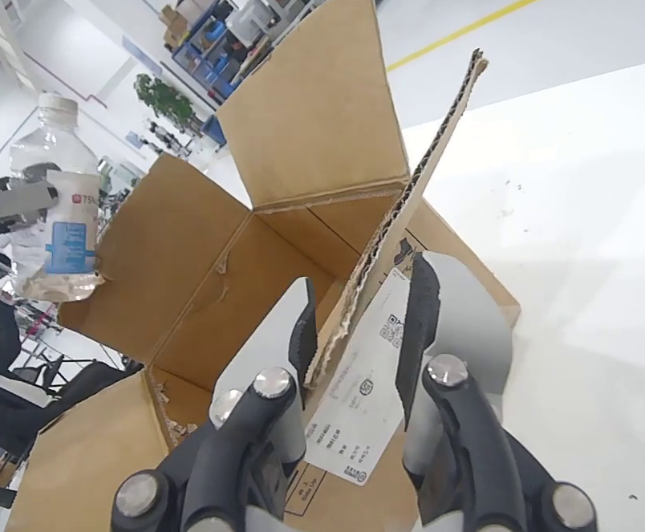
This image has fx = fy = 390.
please estimate depth for the spot at 602,63
In m, please.
Answer:
The camera's distance to the spot at 602,63 comes out to 1.311 meters.
Determine whether the spot at 325,62 is positioned at a distance of less than 0.6 meters from the camera. Reply YES or NO.
Answer:
YES.
Distance of the spot at 30,485 from the lens, in m?
Answer:
The image puts the spot at 30,485 at a depth of 0.299 meters.
How far does the spot at 167,8 lie from the point of view of this shot, in m?
Answer:
The spot at 167,8 lies at roughly 5.492 meters from the camera.
Which one is closer up, the spot at 123,529 or the spot at 168,207?
Answer:
Comparing the spot at 123,529 and the spot at 168,207, the smaller distance from the camera belongs to the spot at 123,529.
Check: the spot at 68,501 nearer than 0.13 meters to camera? Reply YES or NO.
Answer:
NO.
I need the actual distance from the spot at 123,529 to the spot at 325,62, not the on-screen one. In m, please.
Answer:
The direct distance between the spot at 123,529 and the spot at 325,62 works out to 0.258 meters.
If I drew a straight line from the spot at 30,485 to the spot at 168,207, how long would it be, in m?
Answer:
distance from the spot at 30,485 to the spot at 168,207 is roughly 0.301 meters
